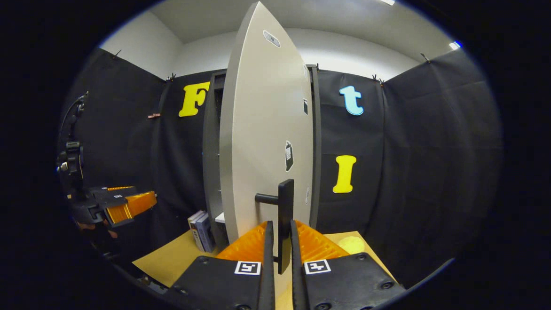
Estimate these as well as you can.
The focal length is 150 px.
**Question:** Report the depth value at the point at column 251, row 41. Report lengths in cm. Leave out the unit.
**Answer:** 12.2

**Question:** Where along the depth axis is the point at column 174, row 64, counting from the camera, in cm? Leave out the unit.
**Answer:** 89.2

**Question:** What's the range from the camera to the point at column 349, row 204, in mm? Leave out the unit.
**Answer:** 834

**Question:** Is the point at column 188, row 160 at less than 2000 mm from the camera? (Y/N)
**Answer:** Y

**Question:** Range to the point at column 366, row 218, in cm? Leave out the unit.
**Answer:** 81.7

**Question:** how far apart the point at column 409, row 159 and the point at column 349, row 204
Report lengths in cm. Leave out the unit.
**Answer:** 49.0

